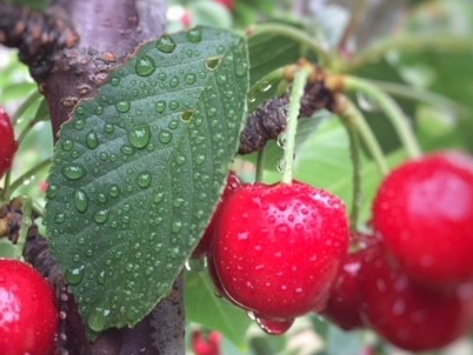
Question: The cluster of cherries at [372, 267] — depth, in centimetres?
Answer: The depth is 20.1 centimetres.

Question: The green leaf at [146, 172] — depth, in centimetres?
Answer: The depth is 20.0 centimetres.

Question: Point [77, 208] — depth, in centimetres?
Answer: The depth is 20.1 centimetres.

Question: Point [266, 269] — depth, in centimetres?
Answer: The depth is 19.3 centimetres.

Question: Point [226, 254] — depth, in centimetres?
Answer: The depth is 19.8 centimetres.

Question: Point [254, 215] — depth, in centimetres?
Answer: The depth is 19.6 centimetres.

